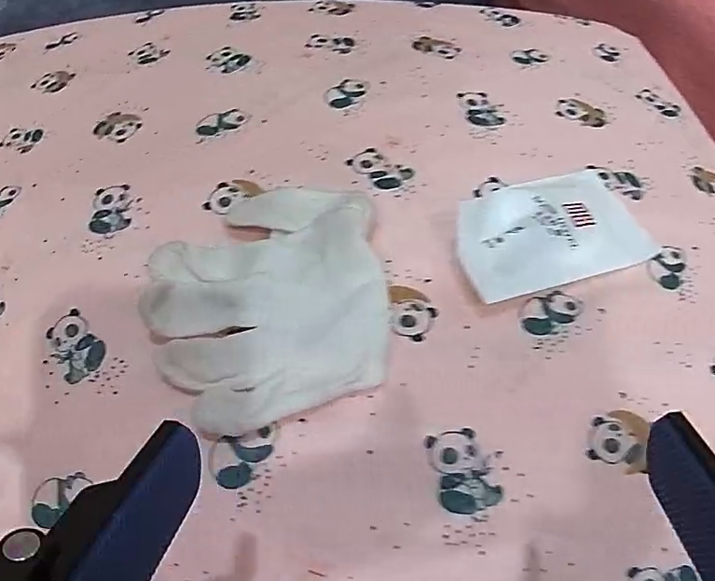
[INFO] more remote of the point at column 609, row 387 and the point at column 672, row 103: The point at column 672, row 103.
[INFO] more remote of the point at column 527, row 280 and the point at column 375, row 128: The point at column 375, row 128.
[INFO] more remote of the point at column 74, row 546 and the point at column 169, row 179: The point at column 169, row 179.
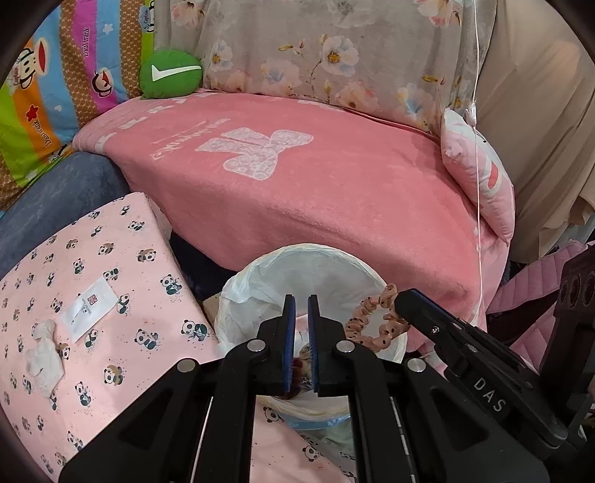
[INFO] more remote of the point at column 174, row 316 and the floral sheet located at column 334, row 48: The floral sheet located at column 334, row 48.
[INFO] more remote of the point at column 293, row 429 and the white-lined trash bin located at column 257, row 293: The white-lined trash bin located at column 257, row 293.
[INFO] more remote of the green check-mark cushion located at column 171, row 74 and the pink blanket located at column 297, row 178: The green check-mark cushion.
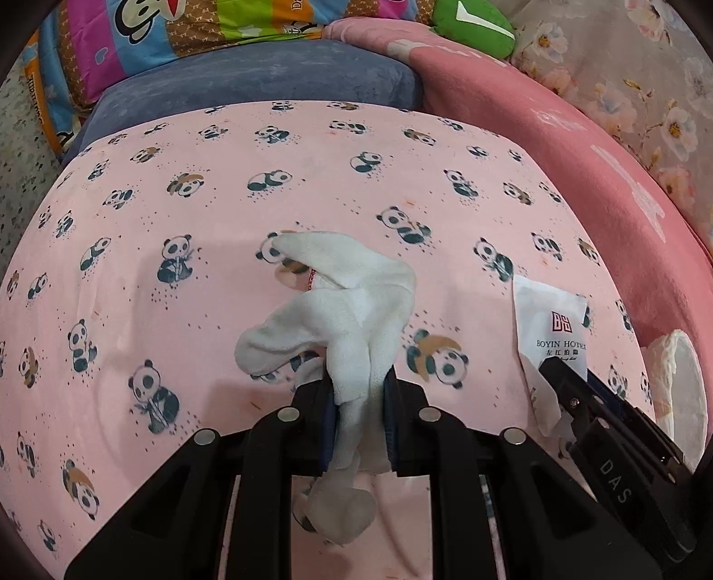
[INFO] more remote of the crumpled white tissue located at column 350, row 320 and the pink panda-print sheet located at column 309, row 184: The pink panda-print sheet.
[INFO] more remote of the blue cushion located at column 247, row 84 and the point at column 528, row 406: The blue cushion located at column 247, row 84.
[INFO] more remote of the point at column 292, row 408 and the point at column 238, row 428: The point at column 238, row 428.
